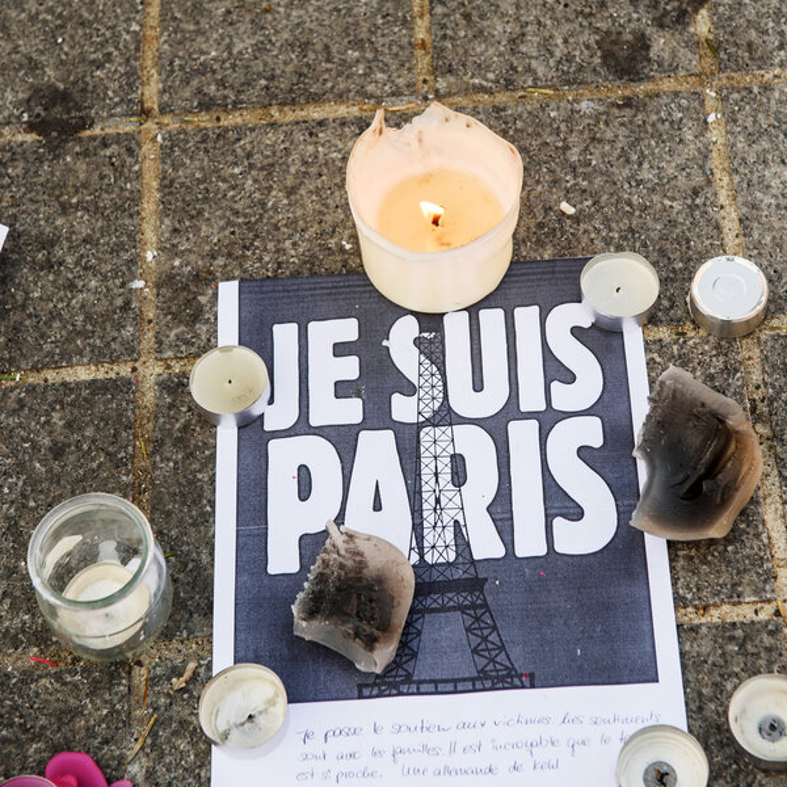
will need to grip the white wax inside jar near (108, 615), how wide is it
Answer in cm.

3.9 centimeters

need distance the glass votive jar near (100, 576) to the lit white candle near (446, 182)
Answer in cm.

24.7 centimeters

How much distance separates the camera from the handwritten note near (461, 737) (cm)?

68.2 centimeters

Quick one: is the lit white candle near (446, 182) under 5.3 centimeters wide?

no

